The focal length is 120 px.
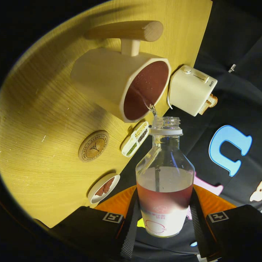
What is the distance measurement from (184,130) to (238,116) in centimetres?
43.2

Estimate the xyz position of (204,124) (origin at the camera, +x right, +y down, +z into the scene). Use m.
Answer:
(0.430, -0.048, 0.611)

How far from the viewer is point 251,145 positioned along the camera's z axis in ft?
1.588

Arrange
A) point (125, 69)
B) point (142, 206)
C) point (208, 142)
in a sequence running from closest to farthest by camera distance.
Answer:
point (125, 69), point (142, 206), point (208, 142)

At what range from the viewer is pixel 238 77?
57.6cm

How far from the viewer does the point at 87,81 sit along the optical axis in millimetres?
105

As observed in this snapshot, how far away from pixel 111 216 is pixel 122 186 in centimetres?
64.4

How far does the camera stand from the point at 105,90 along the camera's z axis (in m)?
0.094

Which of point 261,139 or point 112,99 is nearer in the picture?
point 112,99

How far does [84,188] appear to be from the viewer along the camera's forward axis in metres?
0.318

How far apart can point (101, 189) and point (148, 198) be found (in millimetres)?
377

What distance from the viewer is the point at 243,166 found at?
471 mm

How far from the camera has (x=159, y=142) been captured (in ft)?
0.330

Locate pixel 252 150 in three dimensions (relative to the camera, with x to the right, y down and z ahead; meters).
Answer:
(0.786, 0.148, 0.475)

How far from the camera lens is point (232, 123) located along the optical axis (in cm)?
56.5

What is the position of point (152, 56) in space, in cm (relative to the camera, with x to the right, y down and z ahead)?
(1.2, -7.2, 8.2)

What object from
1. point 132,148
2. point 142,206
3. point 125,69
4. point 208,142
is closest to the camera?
point 125,69

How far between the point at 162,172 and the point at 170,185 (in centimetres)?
1.5

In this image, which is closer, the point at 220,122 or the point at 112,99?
the point at 112,99

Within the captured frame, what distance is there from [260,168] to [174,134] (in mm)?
954

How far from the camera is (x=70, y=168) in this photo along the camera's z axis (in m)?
0.226

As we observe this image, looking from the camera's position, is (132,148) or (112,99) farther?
(132,148)

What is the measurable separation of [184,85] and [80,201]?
0.619 metres
